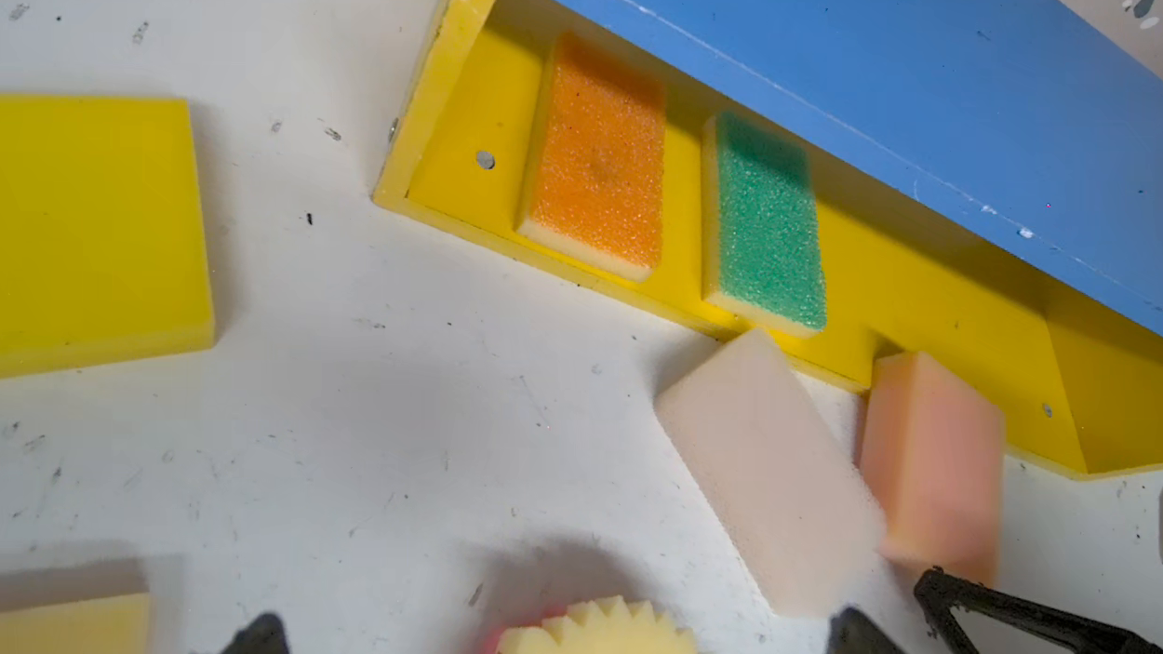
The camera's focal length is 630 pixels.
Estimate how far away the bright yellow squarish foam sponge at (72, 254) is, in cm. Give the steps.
Physical size ≈ 8.7 cm
Edges: (72, 96), (72, 367)
Apparent size = 367 − 96 = 271 px
Depth = focal length × physical size ÷ apparent size = 630 × 8.7 ÷ 271 = 20.2 cm
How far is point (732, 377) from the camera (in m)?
0.305
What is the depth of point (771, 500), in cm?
29.4
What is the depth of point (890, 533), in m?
0.318
